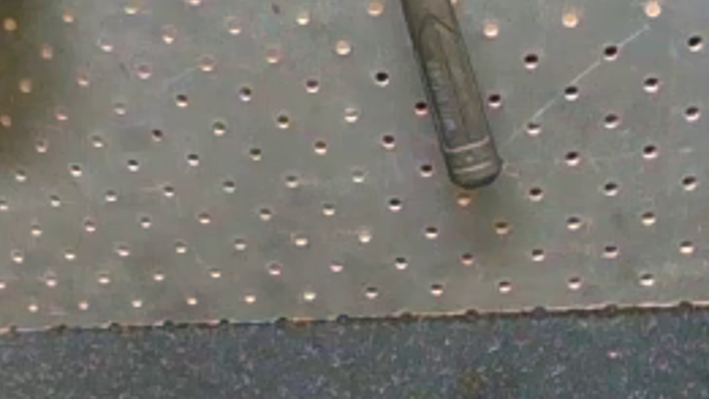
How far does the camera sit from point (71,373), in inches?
~14.5 inches
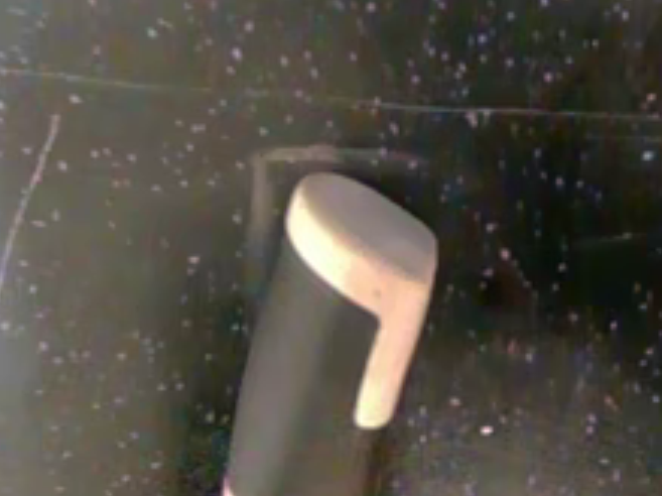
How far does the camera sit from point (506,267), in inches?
~3.4 inches
